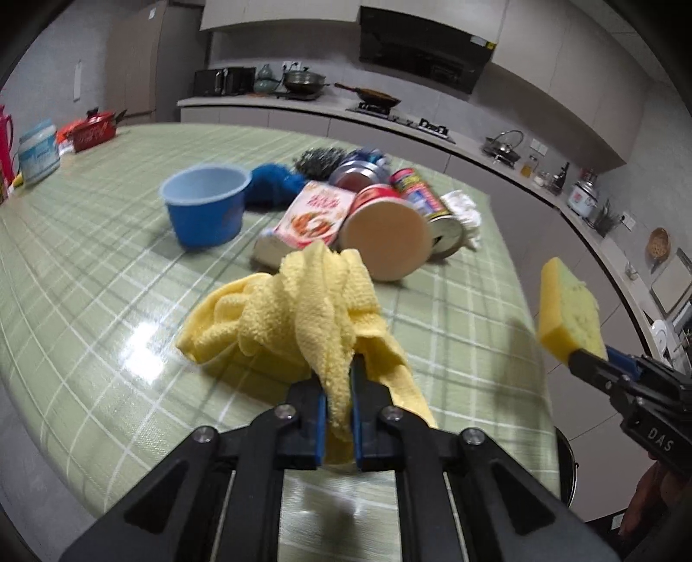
Where in the image do you see the blue bowl, and how far from the camera (in centimetres)? (206, 210), 18.4 centimeters
What's the z-distance of the surface at (418, 120) from the camera in centimetres? 158.2 centimeters
Measure the yellow cloth at (303, 311) to the surface at (158, 349), straight line. I need it in centimetres. 11.1 centimeters
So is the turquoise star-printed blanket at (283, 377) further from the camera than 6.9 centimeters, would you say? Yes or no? I don't see a turquoise star-printed blanket.
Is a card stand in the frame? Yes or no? No
Point to the snack box. (314, 212)
Let me know the depth of the surface at (258, 387). I need it in centimetres. 13.6 centimeters
